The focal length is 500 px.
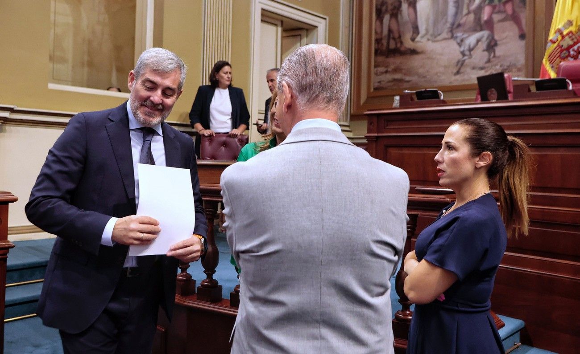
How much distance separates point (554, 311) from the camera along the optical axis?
3.16 meters

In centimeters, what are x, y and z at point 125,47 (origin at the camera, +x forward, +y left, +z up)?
(660, 215, 169)

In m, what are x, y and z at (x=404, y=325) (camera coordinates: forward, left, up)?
(2.06, -0.47, -0.61)

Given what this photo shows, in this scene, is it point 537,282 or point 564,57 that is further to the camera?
point 564,57

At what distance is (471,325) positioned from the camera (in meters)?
1.63

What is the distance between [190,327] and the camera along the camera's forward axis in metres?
2.42

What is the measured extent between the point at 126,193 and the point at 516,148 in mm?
1368

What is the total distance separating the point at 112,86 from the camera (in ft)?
21.6

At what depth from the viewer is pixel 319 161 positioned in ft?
3.32

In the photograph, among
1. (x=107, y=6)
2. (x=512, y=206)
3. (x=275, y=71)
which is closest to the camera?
(x=512, y=206)

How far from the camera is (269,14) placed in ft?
24.7

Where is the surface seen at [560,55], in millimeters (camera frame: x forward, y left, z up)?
(5797, -3112, 1401)

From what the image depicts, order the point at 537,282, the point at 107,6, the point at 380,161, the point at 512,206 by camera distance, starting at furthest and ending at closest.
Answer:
the point at 107,6 → the point at 537,282 → the point at 512,206 → the point at 380,161

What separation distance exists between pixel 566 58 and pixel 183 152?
545 centimetres

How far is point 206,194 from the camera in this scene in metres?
2.52

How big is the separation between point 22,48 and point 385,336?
492 cm

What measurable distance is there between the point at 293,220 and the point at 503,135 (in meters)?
1.18

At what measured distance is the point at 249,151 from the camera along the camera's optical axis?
221cm

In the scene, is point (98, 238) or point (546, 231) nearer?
point (98, 238)

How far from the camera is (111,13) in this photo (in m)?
6.45

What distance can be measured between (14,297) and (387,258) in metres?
2.85

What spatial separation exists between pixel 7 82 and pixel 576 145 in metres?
4.82

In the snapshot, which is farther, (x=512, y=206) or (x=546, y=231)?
(x=546, y=231)
